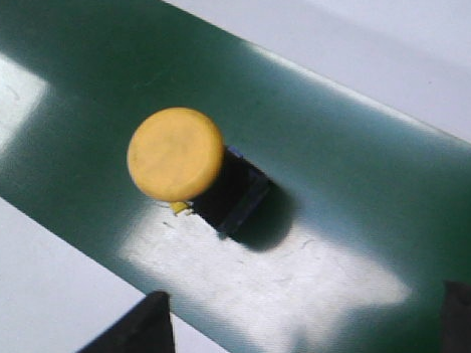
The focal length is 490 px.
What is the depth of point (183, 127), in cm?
18.4
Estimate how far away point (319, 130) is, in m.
0.26
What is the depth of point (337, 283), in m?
0.24
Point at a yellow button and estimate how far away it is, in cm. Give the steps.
Location: (176, 150)
Endpoints: (128, 154), (223, 154)
Size in the image = 223 − 128 = 95 px
Actual size ≈ 3.6 cm
Depth = focal length × actual size ÷ size in the image = 490 × 3.6 ÷ 95 = 18.6 cm
